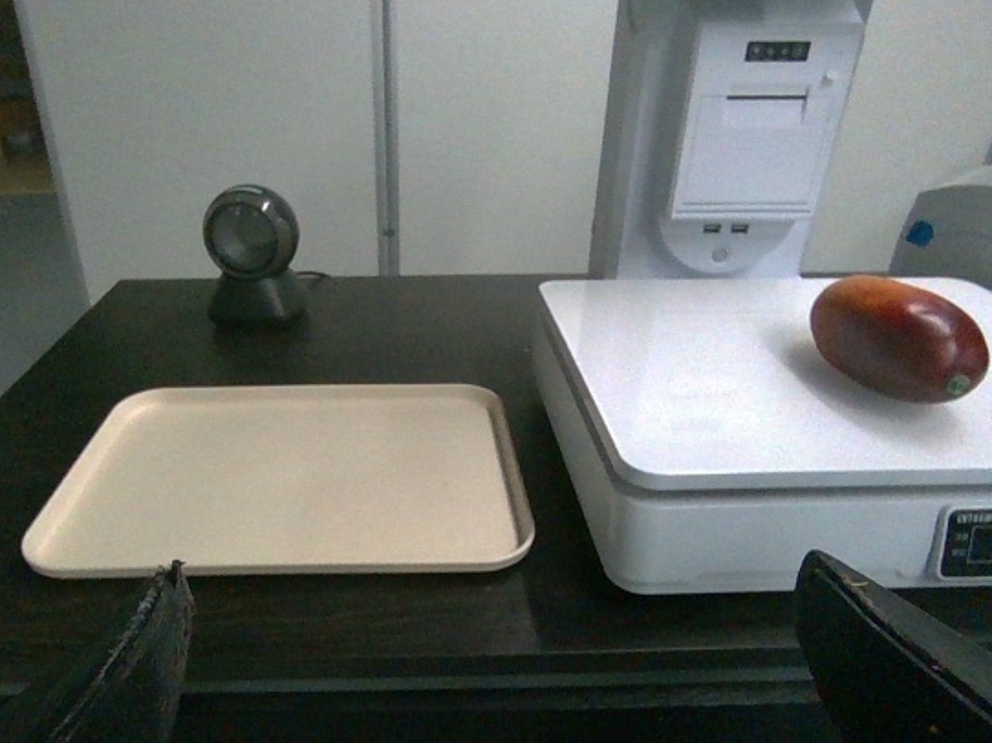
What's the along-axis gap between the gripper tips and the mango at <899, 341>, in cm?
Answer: 27.9 centimeters.
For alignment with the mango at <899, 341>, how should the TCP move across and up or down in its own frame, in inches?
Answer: Right: 9.5 inches, down: 3.3 inches.
